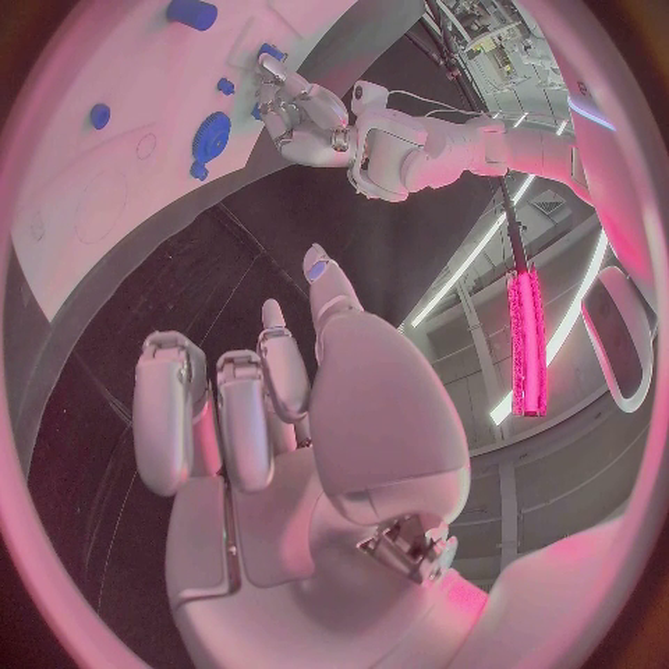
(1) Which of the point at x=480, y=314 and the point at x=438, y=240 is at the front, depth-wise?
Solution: the point at x=438, y=240
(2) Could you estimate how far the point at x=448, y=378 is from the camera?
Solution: about 2417 mm
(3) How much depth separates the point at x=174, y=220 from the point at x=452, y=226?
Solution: about 866 mm
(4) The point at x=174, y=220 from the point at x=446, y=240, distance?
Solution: about 1488 mm
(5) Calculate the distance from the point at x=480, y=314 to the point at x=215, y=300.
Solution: about 3252 mm
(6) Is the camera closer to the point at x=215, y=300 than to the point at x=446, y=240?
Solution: yes
